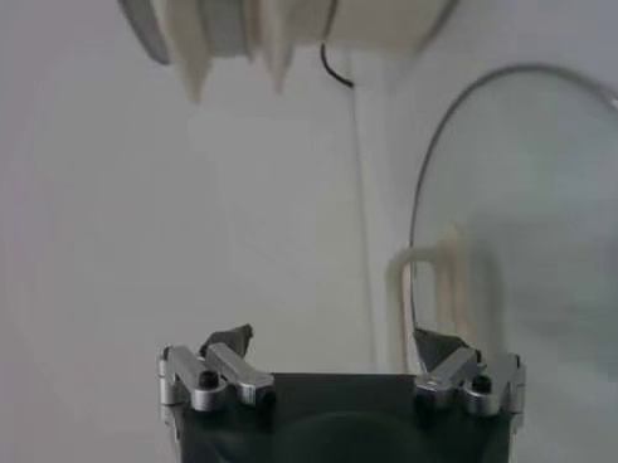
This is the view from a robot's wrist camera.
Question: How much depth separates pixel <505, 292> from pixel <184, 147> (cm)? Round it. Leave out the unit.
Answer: 31

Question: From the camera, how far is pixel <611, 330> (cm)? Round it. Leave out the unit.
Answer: 20

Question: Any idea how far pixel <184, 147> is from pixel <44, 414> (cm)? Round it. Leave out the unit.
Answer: 40

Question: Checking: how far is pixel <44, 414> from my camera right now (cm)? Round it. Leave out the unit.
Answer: 53

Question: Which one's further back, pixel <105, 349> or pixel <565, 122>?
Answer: pixel <105, 349>

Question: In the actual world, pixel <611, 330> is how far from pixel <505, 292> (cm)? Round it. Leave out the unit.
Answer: 8

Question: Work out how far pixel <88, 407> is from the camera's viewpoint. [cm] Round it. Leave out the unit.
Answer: 54

